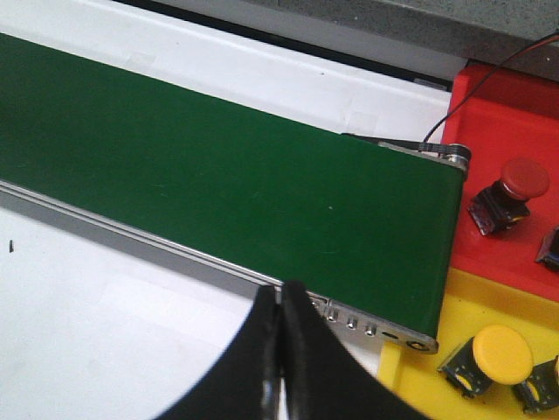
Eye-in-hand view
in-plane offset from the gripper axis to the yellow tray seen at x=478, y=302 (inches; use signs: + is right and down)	(6.7, 5.6)
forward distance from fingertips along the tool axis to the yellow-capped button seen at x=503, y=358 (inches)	5.2
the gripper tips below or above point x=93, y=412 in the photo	above
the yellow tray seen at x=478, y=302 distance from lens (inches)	14.7
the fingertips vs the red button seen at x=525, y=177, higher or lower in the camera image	lower
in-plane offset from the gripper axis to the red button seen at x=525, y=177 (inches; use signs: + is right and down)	(7.8, 1.4)
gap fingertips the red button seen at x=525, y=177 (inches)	12.4
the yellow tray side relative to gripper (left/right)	right
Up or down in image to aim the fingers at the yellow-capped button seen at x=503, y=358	down
